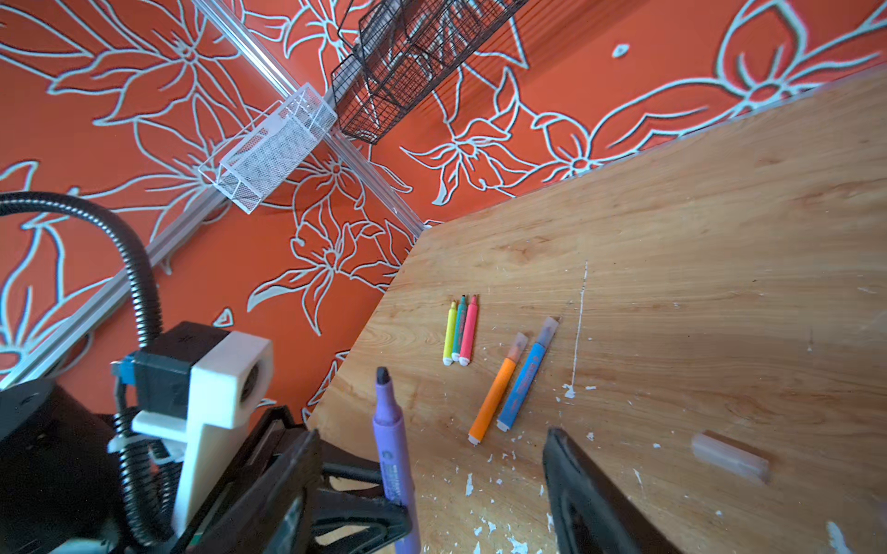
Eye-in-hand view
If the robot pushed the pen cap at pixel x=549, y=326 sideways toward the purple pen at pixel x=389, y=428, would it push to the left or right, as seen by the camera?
left
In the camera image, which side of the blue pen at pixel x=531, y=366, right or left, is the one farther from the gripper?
right
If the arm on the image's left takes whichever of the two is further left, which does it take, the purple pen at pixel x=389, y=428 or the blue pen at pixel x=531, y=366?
the purple pen
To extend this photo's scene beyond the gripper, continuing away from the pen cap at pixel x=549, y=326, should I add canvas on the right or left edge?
left
